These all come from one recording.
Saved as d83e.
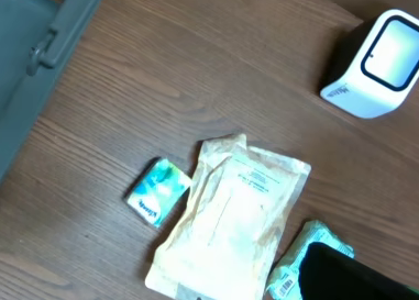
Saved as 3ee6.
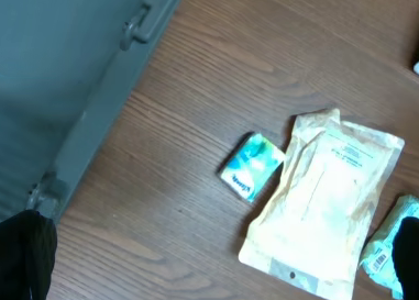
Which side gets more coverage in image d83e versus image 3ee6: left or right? right
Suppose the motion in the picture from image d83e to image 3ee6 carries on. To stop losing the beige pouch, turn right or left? right
